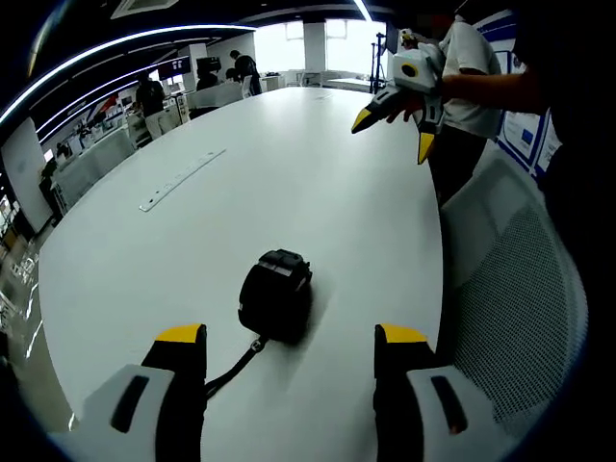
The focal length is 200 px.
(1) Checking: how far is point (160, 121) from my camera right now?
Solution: about 219.1 cm
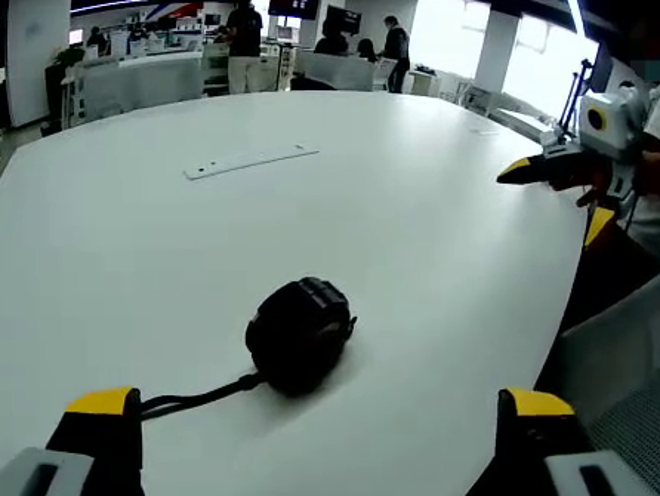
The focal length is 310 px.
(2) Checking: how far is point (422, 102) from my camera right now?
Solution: about 146.4 cm
